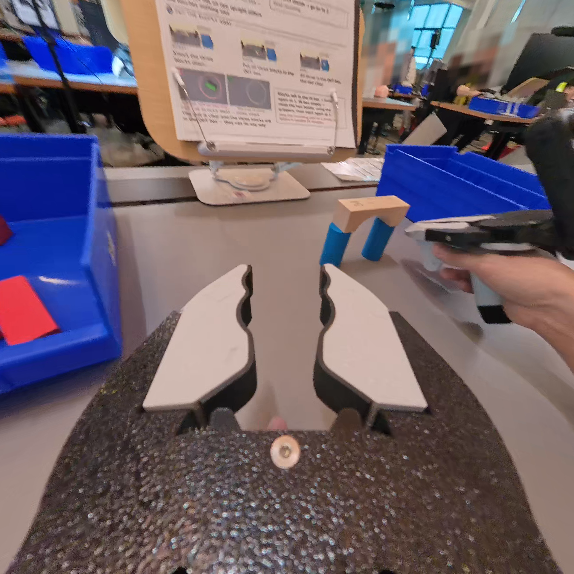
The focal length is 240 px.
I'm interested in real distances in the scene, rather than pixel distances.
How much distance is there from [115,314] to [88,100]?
61.50 inches

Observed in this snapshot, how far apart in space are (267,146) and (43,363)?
34.8cm

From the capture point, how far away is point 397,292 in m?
0.315

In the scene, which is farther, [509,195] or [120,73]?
[120,73]

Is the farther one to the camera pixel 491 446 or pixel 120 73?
pixel 120 73

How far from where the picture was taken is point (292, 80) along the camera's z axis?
361 millimetres

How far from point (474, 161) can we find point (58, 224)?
77.2cm

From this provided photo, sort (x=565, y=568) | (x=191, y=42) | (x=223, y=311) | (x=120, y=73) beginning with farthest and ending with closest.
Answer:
(x=120, y=73) > (x=191, y=42) > (x=565, y=568) > (x=223, y=311)

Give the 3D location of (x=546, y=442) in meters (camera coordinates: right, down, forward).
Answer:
(0.214, 0.128, 0.199)

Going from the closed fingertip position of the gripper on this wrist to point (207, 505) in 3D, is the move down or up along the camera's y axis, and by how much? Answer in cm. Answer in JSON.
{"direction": "down", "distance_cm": 4.9}

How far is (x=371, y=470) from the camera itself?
0.152 ft

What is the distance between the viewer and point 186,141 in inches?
13.01

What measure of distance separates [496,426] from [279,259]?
0.910 ft

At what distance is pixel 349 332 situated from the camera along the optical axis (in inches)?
3.25

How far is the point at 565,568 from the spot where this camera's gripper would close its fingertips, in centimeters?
24.9

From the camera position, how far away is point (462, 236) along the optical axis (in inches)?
9.51

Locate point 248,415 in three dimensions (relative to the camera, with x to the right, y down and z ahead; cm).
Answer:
(-3.0, 10.0, 18.7)

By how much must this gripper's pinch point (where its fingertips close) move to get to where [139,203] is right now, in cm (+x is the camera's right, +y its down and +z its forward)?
(-25.0, -13.1, 26.6)

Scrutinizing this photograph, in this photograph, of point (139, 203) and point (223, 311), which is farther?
point (139, 203)

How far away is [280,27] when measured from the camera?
1.109 ft

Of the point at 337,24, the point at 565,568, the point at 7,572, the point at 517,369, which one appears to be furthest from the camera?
the point at 337,24

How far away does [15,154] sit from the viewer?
28.5 centimetres

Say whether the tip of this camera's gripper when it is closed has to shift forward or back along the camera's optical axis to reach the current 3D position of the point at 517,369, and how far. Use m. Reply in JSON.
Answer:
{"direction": "forward", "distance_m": 0.105}

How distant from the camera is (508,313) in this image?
0.242m

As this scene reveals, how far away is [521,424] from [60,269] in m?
0.480

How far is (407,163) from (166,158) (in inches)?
81.82

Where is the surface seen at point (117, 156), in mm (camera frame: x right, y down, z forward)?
(-1683, -1291, 2389)
